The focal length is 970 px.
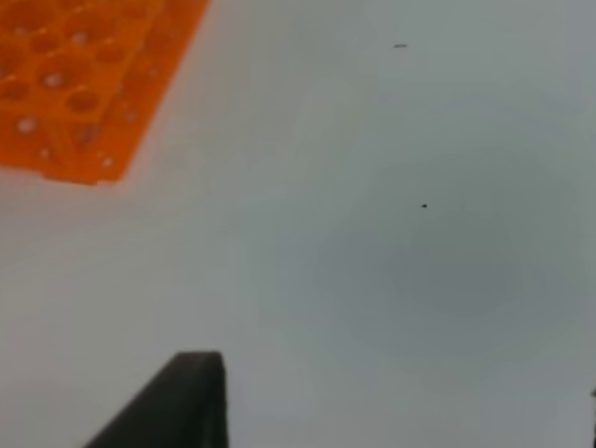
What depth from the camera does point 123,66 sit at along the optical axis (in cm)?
49.4

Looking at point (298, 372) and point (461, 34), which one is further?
point (461, 34)

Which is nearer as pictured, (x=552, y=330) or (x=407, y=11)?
(x=552, y=330)

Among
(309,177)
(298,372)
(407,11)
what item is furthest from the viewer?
(407,11)

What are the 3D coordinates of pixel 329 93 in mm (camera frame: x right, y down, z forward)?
(17, -74, 545)

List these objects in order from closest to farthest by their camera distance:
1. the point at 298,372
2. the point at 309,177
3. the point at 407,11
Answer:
1. the point at 298,372
2. the point at 309,177
3. the point at 407,11

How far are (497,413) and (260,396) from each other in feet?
0.342

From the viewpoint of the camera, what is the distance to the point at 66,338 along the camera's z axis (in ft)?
1.505

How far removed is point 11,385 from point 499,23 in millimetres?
337

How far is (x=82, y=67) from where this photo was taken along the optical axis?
1.629 feet

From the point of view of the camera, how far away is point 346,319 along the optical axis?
17.96 inches

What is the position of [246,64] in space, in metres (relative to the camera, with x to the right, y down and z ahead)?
(-0.030, -0.092, 0.561)

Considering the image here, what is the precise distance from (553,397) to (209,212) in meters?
0.192

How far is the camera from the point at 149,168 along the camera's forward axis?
51.8cm

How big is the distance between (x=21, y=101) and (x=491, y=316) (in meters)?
0.251

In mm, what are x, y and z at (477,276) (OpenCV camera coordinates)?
(87, 26, 466)

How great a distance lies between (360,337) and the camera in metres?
0.450

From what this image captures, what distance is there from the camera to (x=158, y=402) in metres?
0.104

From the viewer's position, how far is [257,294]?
46.7 centimetres

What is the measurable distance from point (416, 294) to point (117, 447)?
374 millimetres

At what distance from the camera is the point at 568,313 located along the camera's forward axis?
17.77 inches

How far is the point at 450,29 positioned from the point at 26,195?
0.844 ft

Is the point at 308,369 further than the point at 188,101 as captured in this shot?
No
